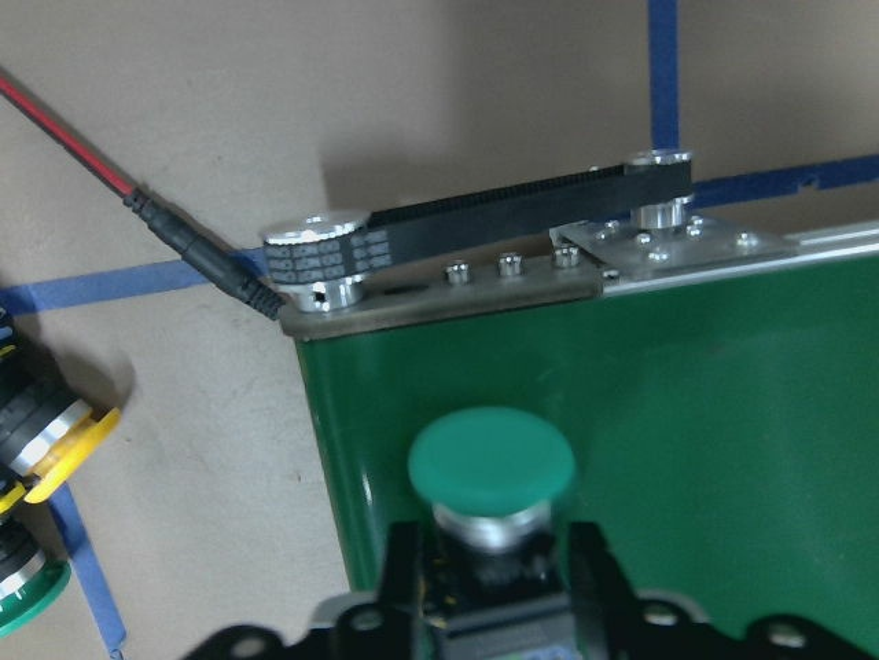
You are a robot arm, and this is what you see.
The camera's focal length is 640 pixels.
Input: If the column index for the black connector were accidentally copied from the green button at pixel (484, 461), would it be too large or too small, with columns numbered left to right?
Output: Too large.
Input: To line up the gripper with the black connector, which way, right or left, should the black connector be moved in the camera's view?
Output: Right.
